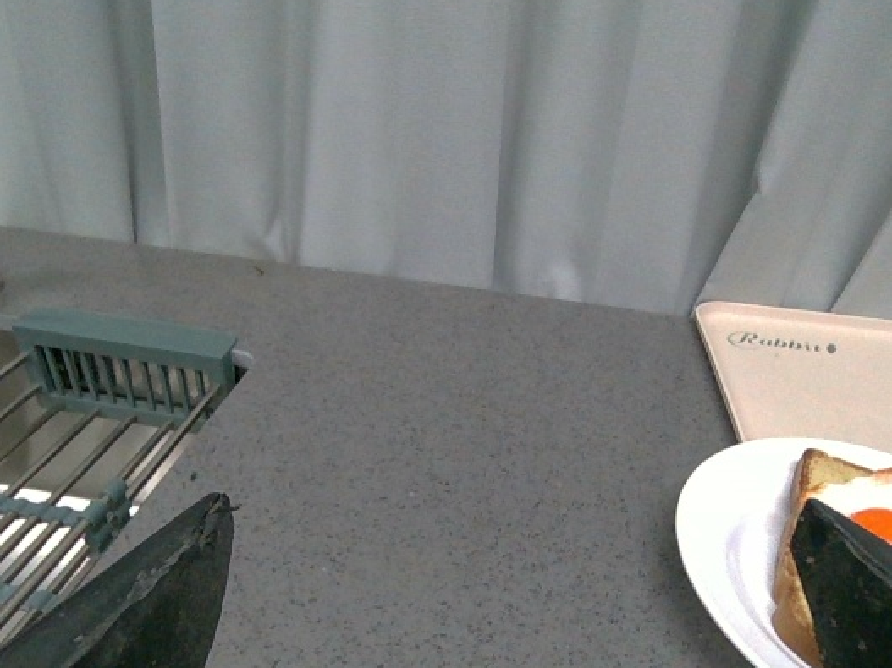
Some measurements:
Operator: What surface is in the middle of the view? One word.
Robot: Countertop
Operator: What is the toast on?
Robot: The toast is on a white plate.
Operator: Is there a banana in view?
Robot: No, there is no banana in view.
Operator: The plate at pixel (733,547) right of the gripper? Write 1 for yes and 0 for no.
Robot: 1
